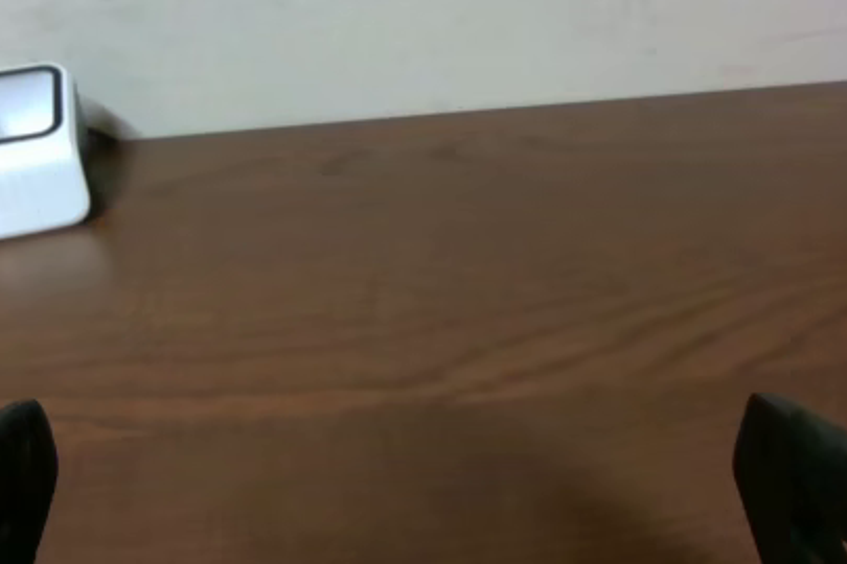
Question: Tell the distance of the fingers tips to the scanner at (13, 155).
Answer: 17.0 inches

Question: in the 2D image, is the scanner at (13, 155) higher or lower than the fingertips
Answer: higher

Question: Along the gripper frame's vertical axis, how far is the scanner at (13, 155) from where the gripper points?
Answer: down by 3.1 inches

